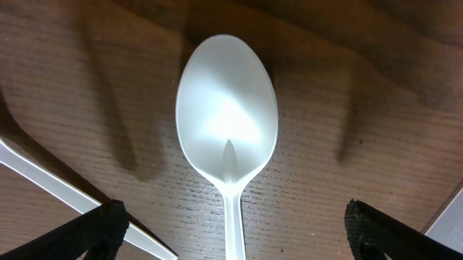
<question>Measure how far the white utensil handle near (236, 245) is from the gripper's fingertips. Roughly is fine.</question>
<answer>5 cm.</answer>
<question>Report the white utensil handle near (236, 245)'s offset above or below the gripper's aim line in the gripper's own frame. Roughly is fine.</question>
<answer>Down by 4 cm.</answer>
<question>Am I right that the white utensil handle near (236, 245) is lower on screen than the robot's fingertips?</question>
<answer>Yes.</answer>
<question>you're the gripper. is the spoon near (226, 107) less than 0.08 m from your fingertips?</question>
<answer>Yes.</answer>
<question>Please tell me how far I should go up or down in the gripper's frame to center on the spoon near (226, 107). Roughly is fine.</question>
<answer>Up by 4 cm.</answer>
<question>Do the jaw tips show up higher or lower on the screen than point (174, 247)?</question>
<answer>Higher.</answer>
